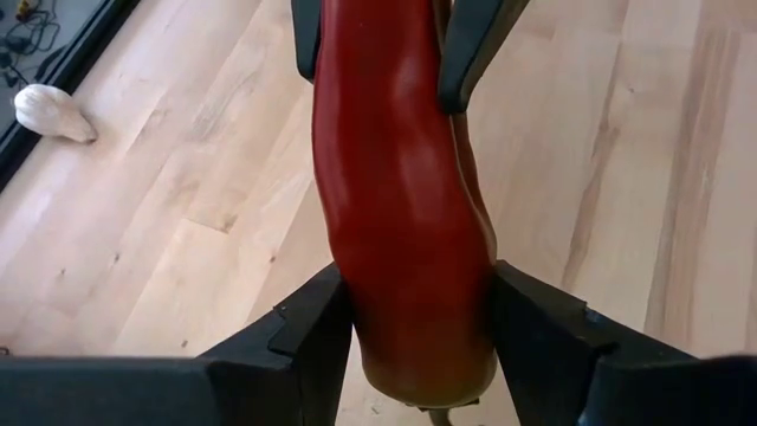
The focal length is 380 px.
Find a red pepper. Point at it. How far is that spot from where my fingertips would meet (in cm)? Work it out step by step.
Where the fingertips would meet: at (417, 284), depth: about 11.0 cm
Red pepper: at (411, 236), depth: about 8.3 cm
Forward = object depth - fingertip depth = 8.3 - 11.0 = -2.7 cm
Right of the fingertips: about -0.4 cm
Down from the fingertips: about -1.5 cm
Distance = sqrt(forward^2 + right^2 + down^2) = sqrt((-2.7)^2 + (-0.4)^2 + (-1.5)^2) = 3.1 cm
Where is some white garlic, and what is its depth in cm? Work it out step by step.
Location: (49, 114)
Edges: (52, 135), (60, 90)
Size in pixels = sqrt((60 - 52)^2 + (135 - 90)^2) = 46 px
Real size: about 4.3 cm
Distance from the camera = focal length * real size / size in pixels = 380 * 4.3 / 46 = 35.5 cm
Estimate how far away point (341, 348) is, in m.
0.088
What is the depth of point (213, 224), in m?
0.300
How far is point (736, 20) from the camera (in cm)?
27.7
